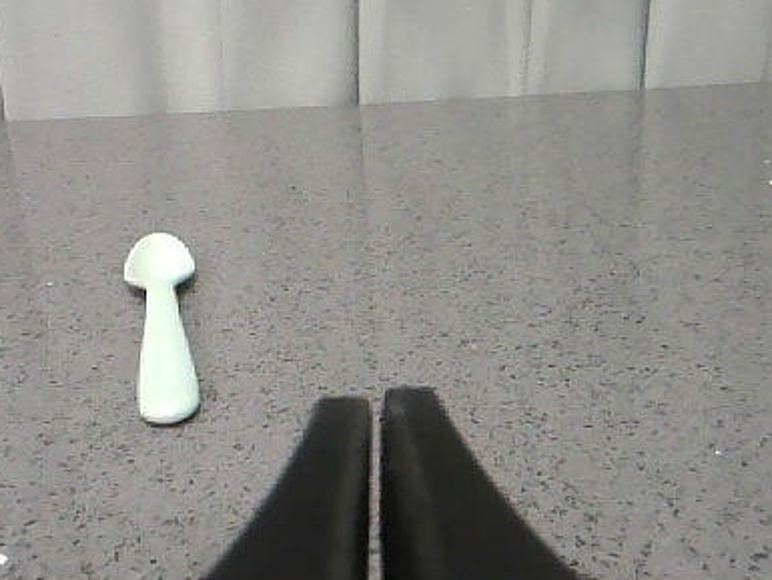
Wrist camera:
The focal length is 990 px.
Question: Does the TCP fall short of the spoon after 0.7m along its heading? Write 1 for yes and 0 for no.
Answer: 0

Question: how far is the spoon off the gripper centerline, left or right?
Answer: 0.094m to the left.

